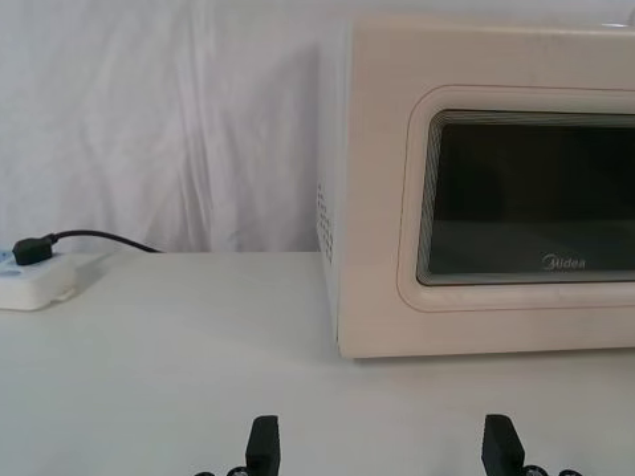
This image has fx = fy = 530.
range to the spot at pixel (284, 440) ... 0.33 metres
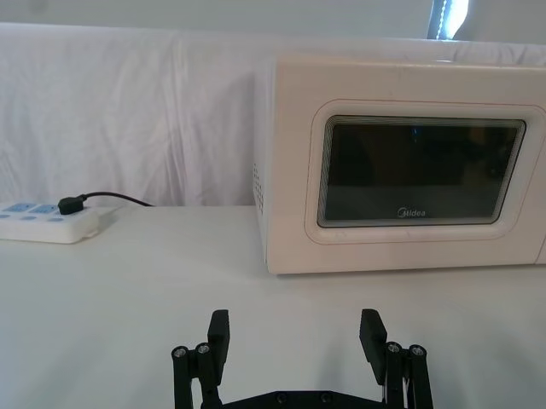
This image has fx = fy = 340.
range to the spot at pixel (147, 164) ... 0.65 metres
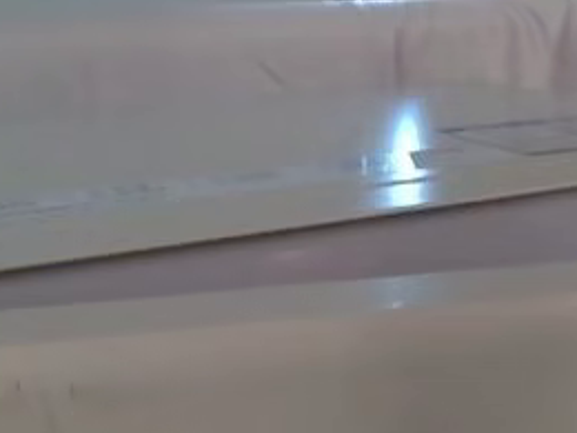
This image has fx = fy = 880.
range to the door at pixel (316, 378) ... 0.17 metres
